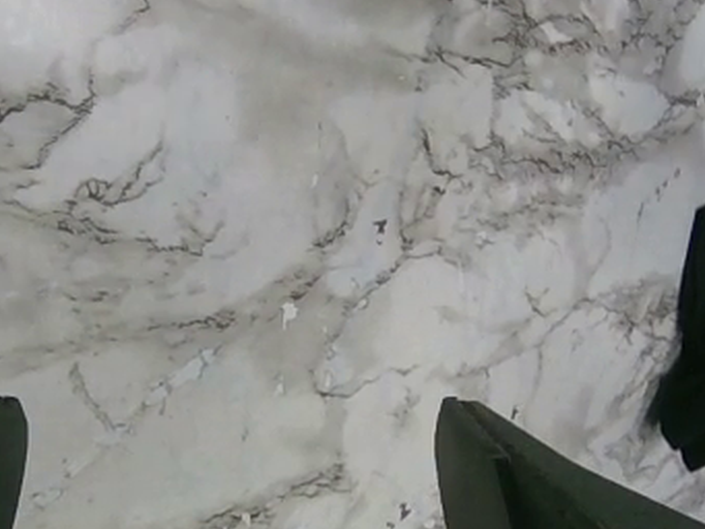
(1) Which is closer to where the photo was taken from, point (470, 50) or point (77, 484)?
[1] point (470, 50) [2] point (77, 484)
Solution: 2
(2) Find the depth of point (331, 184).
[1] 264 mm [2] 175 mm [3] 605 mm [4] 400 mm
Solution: 1
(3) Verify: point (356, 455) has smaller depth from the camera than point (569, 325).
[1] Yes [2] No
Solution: 1
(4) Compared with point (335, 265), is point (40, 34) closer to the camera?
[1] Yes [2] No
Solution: 1
